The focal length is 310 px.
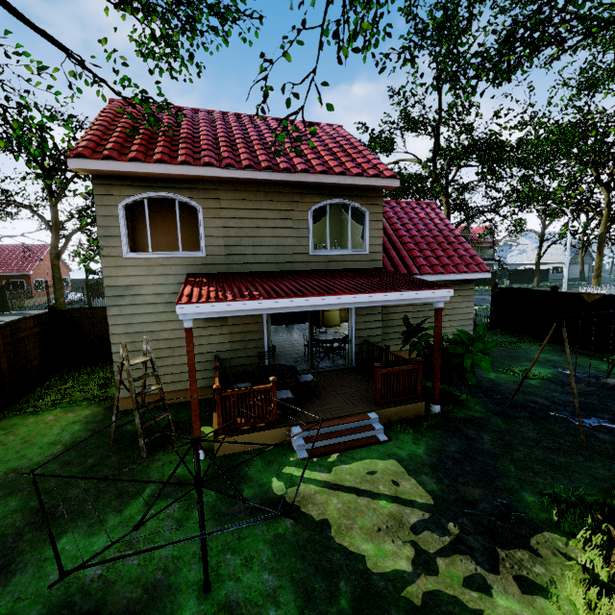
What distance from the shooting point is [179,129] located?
934 centimetres

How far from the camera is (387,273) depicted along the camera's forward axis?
9.07 meters

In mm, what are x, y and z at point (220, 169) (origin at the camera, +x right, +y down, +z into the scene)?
(-2224, -3526, 7863)

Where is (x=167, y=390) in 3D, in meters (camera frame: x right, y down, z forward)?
(-3.91, 2.33, 8.61)

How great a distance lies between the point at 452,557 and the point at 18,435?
9191mm

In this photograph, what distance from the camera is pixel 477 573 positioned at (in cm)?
377

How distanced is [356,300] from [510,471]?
417 centimetres

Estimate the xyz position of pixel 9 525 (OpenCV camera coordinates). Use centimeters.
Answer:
(-452, 330, 466)

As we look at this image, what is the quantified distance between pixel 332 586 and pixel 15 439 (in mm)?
7727

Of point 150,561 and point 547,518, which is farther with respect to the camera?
point 547,518

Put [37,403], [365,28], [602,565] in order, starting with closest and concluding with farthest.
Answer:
[602,565] → [365,28] → [37,403]

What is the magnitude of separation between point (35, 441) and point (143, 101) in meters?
8.31

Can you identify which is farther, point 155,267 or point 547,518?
point 155,267

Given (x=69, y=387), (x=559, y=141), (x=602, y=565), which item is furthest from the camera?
(x=69, y=387)

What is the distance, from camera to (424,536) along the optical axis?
4.28 meters

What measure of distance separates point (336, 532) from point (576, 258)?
6567 cm

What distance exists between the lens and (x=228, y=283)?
7172 millimetres

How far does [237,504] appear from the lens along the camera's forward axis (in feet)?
16.3

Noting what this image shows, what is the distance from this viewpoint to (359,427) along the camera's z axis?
22.4 feet

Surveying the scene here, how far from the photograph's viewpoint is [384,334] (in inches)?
463

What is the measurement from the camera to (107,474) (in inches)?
227

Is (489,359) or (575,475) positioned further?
(489,359)

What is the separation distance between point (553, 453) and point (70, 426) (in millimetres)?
10761
